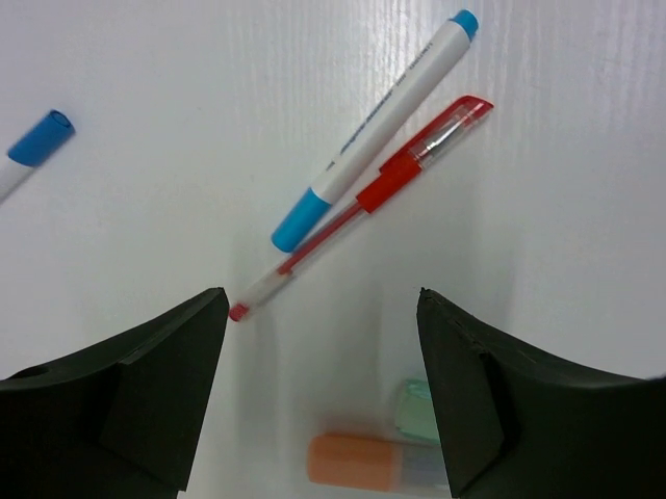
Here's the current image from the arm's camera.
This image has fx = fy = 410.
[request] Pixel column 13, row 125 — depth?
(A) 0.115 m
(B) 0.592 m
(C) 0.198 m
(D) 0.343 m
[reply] (C)
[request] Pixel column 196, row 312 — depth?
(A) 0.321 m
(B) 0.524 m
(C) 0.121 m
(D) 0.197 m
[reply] (C)
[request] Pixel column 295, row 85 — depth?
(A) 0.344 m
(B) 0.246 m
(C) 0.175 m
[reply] (C)
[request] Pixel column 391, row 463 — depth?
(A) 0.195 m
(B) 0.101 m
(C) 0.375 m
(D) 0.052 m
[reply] (A)
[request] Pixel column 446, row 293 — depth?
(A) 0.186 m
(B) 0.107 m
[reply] (A)
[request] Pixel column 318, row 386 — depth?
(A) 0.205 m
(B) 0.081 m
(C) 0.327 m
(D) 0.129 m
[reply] (A)
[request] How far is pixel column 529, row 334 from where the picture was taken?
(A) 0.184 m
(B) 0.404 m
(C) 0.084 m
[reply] (A)
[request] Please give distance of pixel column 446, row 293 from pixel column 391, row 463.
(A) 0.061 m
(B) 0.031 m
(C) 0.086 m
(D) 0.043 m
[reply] (C)
